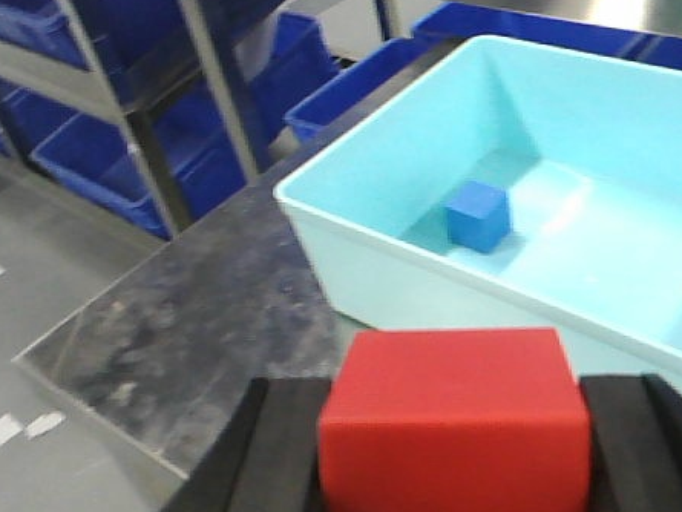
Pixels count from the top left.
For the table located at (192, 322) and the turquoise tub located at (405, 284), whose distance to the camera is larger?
The more distant is the table.
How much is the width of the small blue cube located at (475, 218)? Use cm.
Close to 4.5 cm.
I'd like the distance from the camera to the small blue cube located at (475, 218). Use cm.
The small blue cube located at (475, 218) sits about 52.3 cm away.
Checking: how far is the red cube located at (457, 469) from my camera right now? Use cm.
Close to 9.4 cm.
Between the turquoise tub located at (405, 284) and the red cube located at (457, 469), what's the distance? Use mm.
It's about 343 mm.
